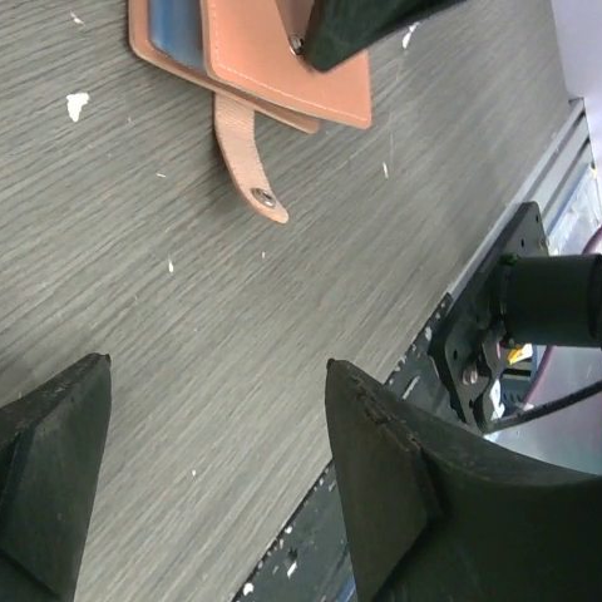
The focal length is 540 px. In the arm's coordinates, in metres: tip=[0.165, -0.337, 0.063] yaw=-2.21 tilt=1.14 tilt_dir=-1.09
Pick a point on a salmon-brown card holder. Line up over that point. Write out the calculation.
Salmon-brown card holder: at (223, 43)
Going straight down, the gripper lands at: (122, 365)
Offset right in the image ≈ 0.016 m
Offset up in the image ≈ 0.106 m
Image right, in the arm's axes = (cos(yaw), sin(yaw)) = (cos(-2.21), sin(-2.21)) = (-0.597, -0.803)
Image up, in the arm's axes = (-sin(yaw), cos(yaw)) = (0.803, -0.597)
Move = offset right × image right + offset up × image up = 0.016 × (-0.597, -0.803) + 0.106 × (0.803, -0.597) = (0.076, -0.076) m
Goal = tip + move = (0.165, -0.337) + (0.076, -0.076) = (0.241, -0.413) m
Length of the move = √(0.076² + (-0.076)²) = 0.107 m
Lined up already (within 0.02 m)? 0.107 ≥ 0.02, so no
